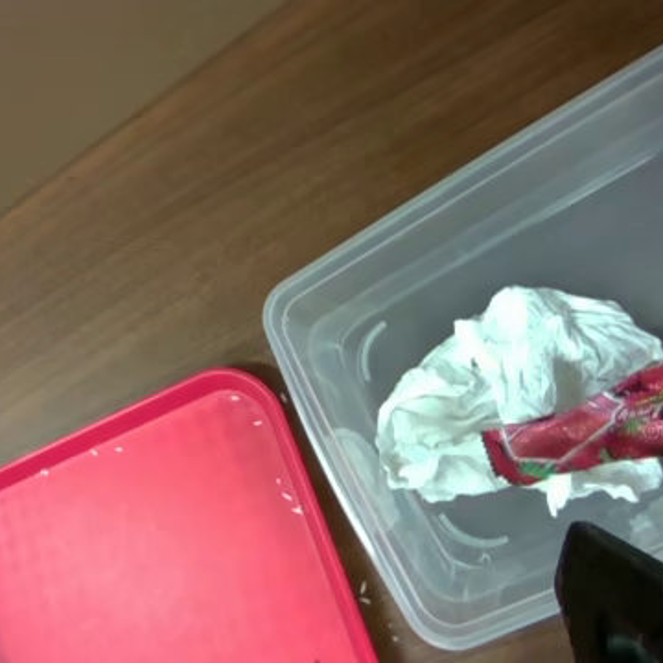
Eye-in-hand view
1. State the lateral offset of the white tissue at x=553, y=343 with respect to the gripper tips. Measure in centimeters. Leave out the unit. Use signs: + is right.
+15.0
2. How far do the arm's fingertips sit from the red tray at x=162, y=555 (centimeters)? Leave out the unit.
34.7
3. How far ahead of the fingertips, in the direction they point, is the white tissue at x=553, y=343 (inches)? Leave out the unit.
8.5
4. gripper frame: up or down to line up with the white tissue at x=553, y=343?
down
